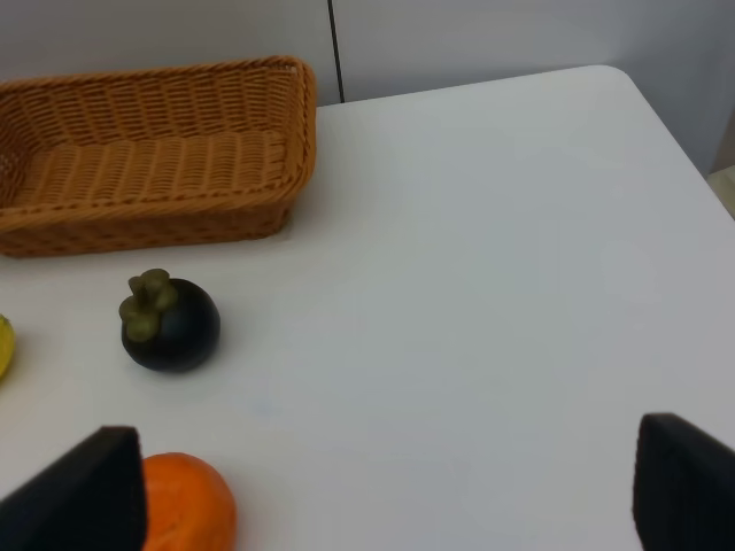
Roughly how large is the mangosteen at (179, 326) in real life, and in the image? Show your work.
Actual size ≈ 6.6 cm
Endpoints: (119, 306), (217, 340)
Size in pixels = √((217 − 119)² + (340 − 306)²) = 104 px
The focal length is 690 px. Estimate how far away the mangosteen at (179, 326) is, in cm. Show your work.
Distance = focal length × actual size ÷ size in pixels = 690 × 6.6 ÷ 104 = 43.8 cm
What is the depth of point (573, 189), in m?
0.575
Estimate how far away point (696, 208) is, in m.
0.548
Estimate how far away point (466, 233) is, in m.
0.550
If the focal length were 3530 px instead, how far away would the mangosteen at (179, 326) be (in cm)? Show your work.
Distance = focal length × actual size ÷ size in pixels = 3530 × 6.6 ÷ 104 = 224.0 cm
